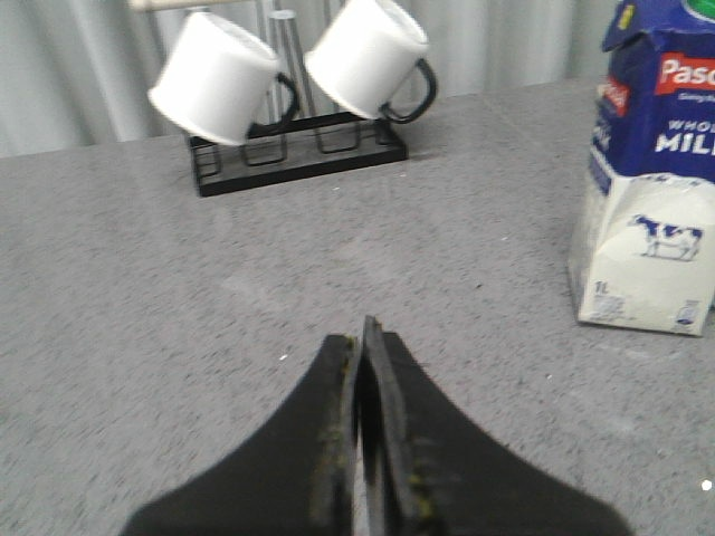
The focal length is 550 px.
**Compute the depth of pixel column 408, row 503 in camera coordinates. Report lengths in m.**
Looks like 0.061 m.

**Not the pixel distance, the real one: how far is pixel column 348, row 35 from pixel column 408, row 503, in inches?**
Roughly 18.8 in.

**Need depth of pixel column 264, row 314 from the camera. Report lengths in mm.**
Somewhere near 400 mm.

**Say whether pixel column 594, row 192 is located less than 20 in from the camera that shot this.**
yep

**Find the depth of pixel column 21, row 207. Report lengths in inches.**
About 21.9 in from the camera.

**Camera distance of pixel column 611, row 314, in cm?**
Estimated at 35.5 cm.

